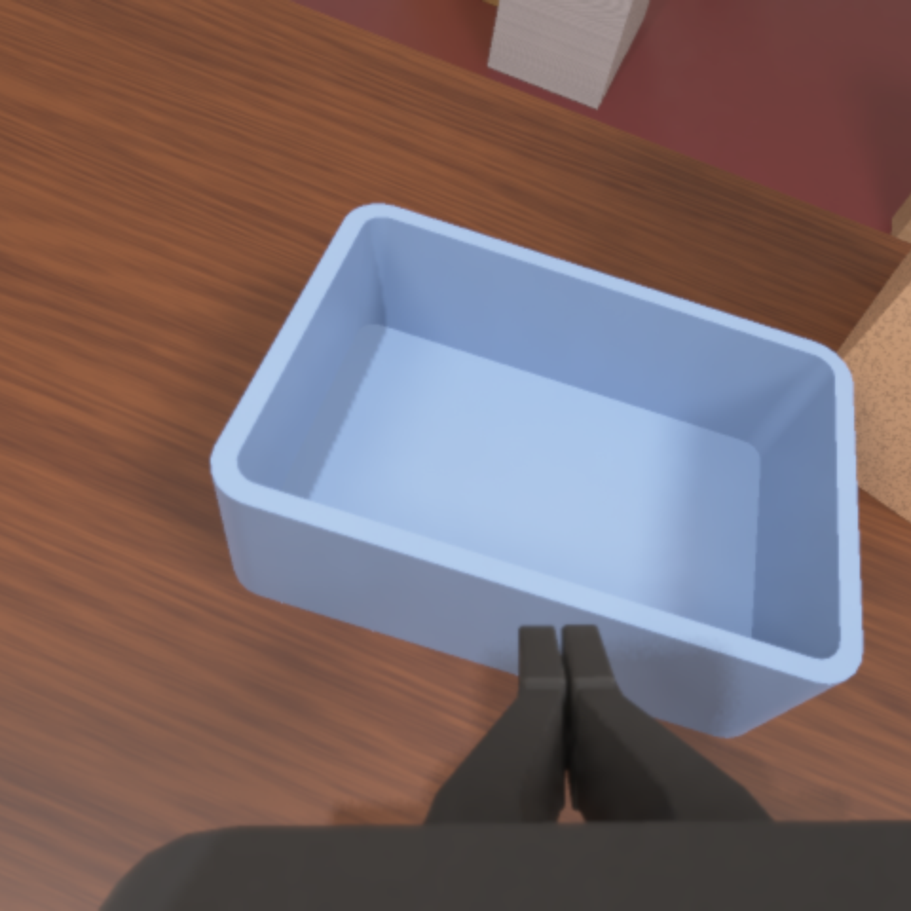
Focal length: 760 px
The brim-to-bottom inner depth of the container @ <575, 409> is 1.8 in.
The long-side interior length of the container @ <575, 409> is 5.5 in.
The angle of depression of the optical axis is 56°.
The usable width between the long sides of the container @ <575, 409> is 3.7 in.
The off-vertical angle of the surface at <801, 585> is 0°.
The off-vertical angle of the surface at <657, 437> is 90°.
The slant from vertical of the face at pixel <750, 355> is 0°.
